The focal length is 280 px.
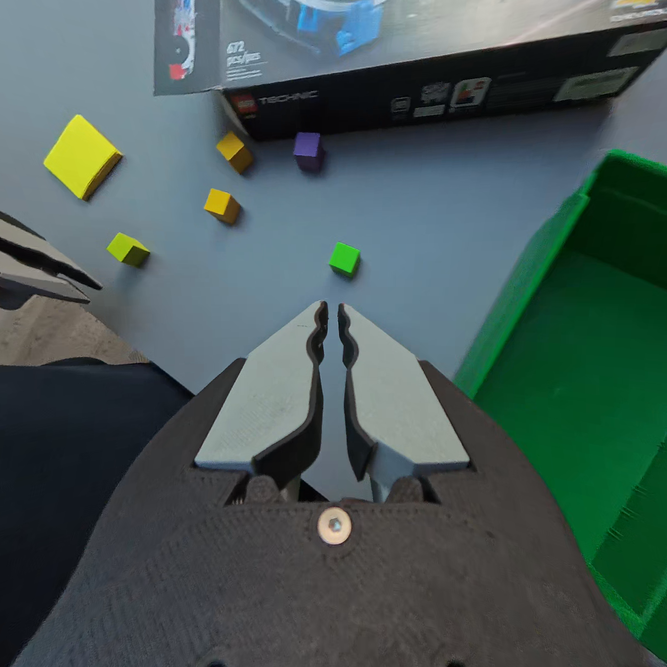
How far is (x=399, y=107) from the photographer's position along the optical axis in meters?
0.285

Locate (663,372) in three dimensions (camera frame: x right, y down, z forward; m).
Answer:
(0.309, 0.037, 0.262)

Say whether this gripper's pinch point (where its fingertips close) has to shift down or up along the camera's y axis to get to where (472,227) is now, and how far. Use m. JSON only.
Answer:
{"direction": "up", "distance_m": 0.098}

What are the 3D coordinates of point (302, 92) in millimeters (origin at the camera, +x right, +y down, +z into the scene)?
(-30, -231, 268)

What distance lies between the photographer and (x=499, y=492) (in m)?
0.059

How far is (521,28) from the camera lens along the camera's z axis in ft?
0.745

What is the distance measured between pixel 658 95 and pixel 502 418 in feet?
1.154

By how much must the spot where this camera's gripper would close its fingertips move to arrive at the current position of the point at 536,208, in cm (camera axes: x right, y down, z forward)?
(20.9, -11.5, 13.5)

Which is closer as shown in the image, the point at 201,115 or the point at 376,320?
the point at 376,320

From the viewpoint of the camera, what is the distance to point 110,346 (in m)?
1.221

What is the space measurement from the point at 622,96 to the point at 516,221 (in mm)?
157

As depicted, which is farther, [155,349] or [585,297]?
[155,349]

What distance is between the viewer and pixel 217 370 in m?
0.331

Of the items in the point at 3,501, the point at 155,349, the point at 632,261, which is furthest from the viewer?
the point at 155,349

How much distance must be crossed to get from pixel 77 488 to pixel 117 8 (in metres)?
0.574

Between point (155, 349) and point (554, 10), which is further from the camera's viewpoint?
point (155, 349)

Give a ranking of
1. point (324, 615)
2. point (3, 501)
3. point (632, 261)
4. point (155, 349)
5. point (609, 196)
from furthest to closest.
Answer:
point (155, 349), point (632, 261), point (609, 196), point (3, 501), point (324, 615)

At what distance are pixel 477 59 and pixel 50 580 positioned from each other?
0.478 metres

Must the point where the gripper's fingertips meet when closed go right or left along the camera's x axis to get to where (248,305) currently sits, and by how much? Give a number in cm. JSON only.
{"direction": "left", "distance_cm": 10.0}

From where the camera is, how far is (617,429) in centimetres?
26.6

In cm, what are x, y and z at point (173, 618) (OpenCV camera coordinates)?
(-2.3, 4.0, 4.0)

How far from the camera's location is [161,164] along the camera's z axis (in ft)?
1.158

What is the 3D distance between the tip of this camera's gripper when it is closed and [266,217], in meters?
0.229

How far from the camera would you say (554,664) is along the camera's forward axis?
0.120 ft

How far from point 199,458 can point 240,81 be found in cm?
33.7

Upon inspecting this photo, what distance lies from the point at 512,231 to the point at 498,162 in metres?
0.075

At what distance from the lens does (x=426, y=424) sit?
0.073 metres
